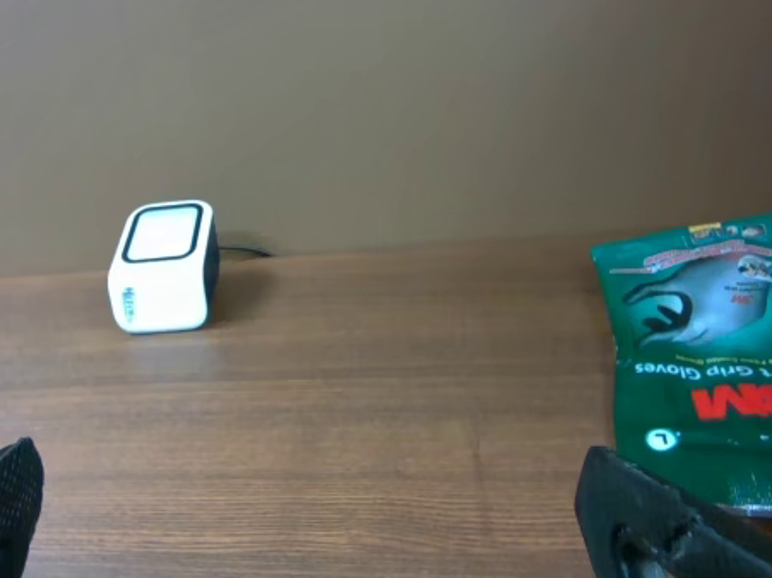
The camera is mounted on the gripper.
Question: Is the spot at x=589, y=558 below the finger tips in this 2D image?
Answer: Yes.

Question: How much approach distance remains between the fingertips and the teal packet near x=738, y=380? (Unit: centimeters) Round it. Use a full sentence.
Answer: Moving straight along its axis, the tool tip reaches the level of the teal packet near x=738, y=380 after 21 cm.

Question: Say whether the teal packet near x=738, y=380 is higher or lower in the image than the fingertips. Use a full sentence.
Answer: The teal packet near x=738, y=380 is higher in the image.

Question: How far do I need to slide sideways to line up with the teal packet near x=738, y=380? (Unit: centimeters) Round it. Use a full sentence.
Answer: The lateral move that lines the hand up with the teal packet near x=738, y=380 is 27 cm to the right.

